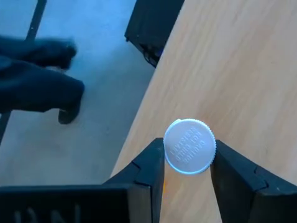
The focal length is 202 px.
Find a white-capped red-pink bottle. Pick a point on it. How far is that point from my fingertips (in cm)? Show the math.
Where the fingertips would meet: at (190, 149), depth: about 11.0 cm
White-capped red-pink bottle: at (188, 145), depth: about 10.0 cm
Forward = object depth - fingertip depth = 10.0 - 11.0 = -1.0 cm
Right of the fingertips: about -0.2 cm
Down from the fingertips: about -0.4 cm
Distance = sqrt(forward^2 + right^2 + down^2) = sqrt((-1.0)^2 + (-0.2)^2 + (-0.4)^2) = 1.1 cm
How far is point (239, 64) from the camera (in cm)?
17.3
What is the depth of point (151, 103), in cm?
18.6
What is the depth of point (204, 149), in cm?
9.8
